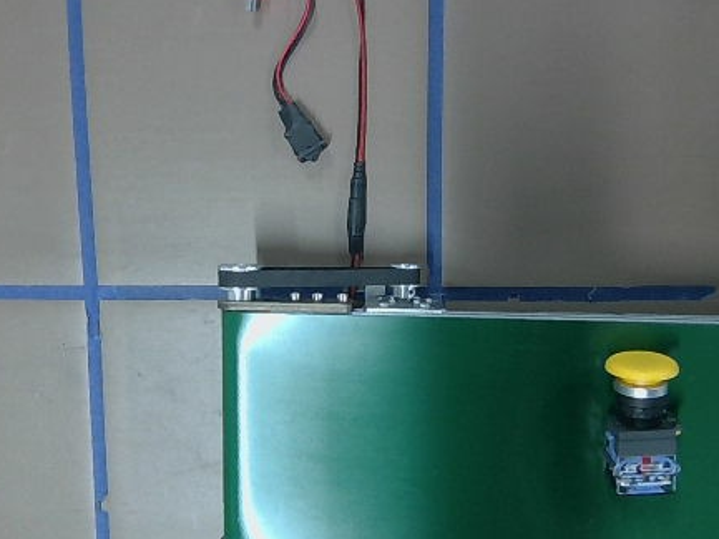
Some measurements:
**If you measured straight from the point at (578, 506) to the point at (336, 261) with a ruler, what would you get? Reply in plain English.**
Roughly 220 mm.

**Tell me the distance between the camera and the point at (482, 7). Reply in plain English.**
It's roughly 508 mm from the lens.

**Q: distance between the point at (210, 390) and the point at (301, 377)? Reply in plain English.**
Estimated: 107 mm.

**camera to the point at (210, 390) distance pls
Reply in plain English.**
Roughly 539 mm.

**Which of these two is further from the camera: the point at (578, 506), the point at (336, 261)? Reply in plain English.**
I think the point at (336, 261).

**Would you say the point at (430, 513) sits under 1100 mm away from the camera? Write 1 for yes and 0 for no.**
1

